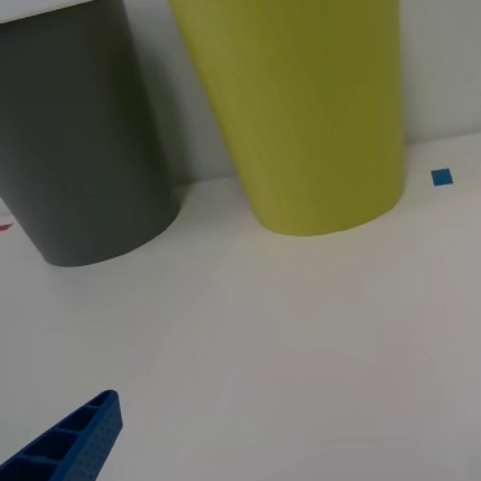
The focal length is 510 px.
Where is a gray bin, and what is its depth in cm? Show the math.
Position in the image: (83, 135)
Opposite edges: (37, 13), (107, 258)
Apparent size = √((107 − 37)² + (258 − 13)²) = 255 px
Real size ≈ 22.8 cm
Depth = focal length × real size / apparent size = 510 × 22.8 / 255 = 45.6 cm
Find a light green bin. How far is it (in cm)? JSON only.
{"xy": [306, 89], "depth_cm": 38.9}
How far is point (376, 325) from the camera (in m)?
0.350
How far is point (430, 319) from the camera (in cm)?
34.4
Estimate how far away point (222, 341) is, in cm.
36.8
